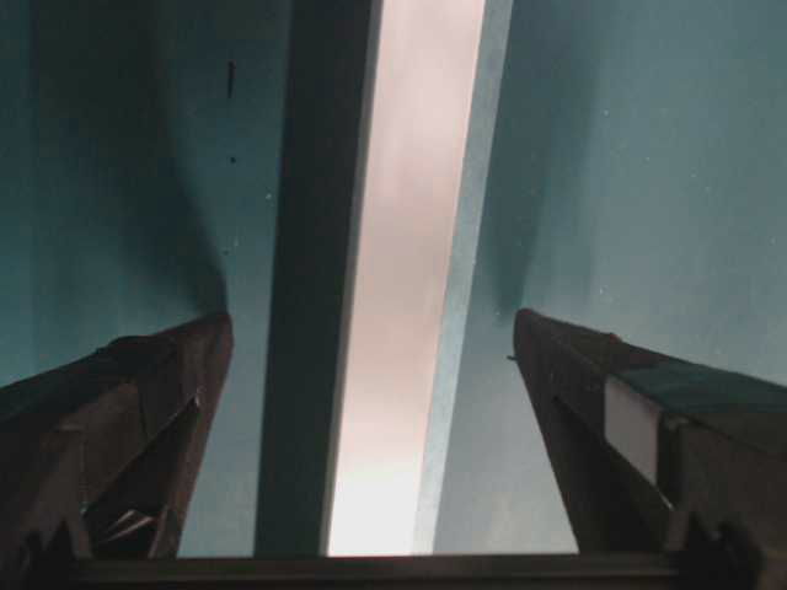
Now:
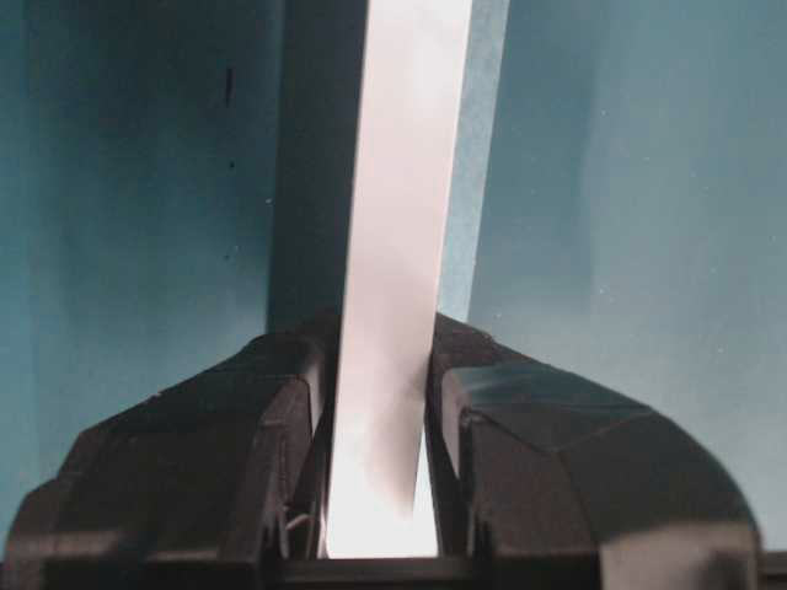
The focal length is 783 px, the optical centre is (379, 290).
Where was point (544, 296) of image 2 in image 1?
[543, 296]
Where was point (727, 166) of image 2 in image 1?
[727, 168]
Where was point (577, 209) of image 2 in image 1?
[577, 209]
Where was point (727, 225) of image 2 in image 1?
[726, 227]
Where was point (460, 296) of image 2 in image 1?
[460, 296]
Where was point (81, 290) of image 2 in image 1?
[77, 285]
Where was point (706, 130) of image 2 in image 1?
[707, 132]
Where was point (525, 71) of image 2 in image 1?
[528, 70]
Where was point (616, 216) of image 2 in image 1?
[616, 217]
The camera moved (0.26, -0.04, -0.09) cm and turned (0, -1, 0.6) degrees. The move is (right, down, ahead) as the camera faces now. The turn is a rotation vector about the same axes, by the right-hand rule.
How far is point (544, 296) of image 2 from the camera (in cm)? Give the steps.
Match in image 1: (543, 296)
Lens distortion: small
Corrected for the turn = (543, 296) rotated by (0, 1, -0.6) degrees = (557, 294)
Shift in x = 557 - 544 = 13 px
Pixels from centre = 557 - 379 = 178 px
Depth = (focal length · move right - pixels from centre · move ahead) / shift = (783 · 0.26 - 178 · (-0.09)) / 13 = (203.58 - (-16.02)) / 13 = 219.6 / 13 = 16.9 cm
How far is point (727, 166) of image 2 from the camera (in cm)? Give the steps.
Match in image 1: (727, 168)
Lens distortion: small
Corrected for the turn = (727, 168) rotated by (0, 1, -0.6) degrees = (742, 163)
Shift in x = 742 - 727 = 15 px
Pixels from centre = 742 - 379 = 363 px
Depth = (focal length · move right - pixels from centre · move ahead) / shift = (783 · 0.26 - 363 · (-0.09)) / 15 = (203.58 - (-32.67)) / 15 = 236.25 / 15 = 15.8 cm
